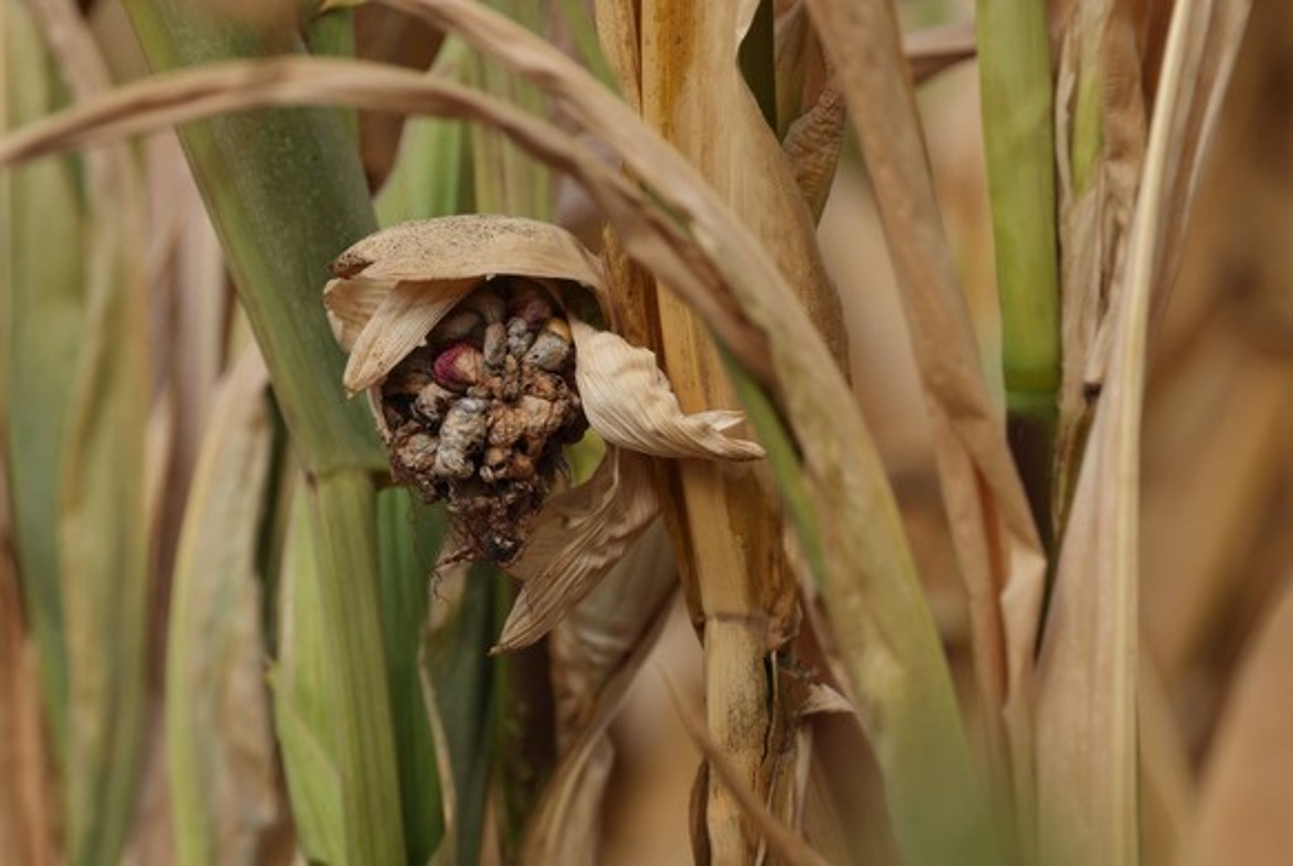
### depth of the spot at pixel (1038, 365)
Depth: 55.2 cm.

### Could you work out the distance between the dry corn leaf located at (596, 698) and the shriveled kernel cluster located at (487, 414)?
They're about 18.4 cm apart.

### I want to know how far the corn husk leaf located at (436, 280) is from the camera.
It's roughly 53.4 cm from the lens.

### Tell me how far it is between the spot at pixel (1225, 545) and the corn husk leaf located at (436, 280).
Close to 20.3 cm.

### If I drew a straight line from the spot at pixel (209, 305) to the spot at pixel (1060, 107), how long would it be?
roughly 35.5 cm

